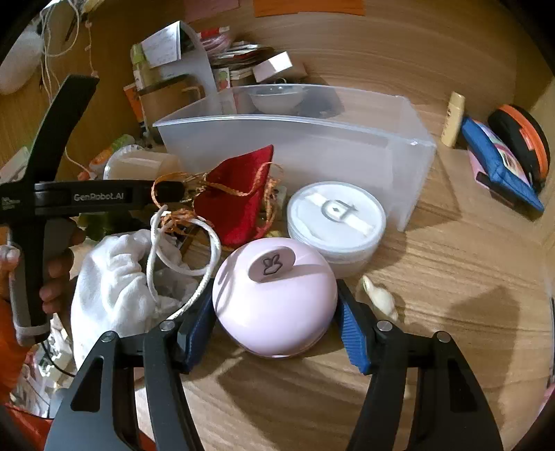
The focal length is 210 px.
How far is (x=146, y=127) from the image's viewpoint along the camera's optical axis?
381 millimetres

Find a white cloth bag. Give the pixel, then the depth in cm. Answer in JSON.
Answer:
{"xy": [118, 281], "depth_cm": 7.9}

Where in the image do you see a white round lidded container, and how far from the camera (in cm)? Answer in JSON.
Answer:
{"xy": [336, 222], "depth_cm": 12.6}

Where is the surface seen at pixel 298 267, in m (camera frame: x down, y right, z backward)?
(0.016, 0.011, -0.092)

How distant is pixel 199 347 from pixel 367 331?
0.065 metres

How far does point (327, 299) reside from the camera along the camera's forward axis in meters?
0.087

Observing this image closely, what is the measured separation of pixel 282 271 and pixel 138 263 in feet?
0.238

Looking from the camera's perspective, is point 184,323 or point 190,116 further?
point 190,116

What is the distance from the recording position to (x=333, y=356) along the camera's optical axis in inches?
3.85

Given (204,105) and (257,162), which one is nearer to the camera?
(257,162)

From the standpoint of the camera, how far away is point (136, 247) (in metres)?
0.097

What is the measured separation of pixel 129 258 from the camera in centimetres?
8.8

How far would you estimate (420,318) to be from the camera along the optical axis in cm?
10.2

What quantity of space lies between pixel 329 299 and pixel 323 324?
0.011 meters

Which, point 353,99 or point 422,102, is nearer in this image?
point 353,99

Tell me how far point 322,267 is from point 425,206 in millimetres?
149

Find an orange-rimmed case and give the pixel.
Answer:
[523,142]

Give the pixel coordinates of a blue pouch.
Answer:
(499, 166)

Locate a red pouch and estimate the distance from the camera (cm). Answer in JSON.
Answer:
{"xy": [239, 201], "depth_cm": 14.3}

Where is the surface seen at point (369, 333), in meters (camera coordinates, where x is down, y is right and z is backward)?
(0.038, 0.035, -0.067)

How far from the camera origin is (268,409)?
0.080 meters

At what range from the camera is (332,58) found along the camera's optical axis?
0.282 m

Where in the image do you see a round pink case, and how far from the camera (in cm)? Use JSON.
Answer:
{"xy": [274, 301], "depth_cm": 8.2}
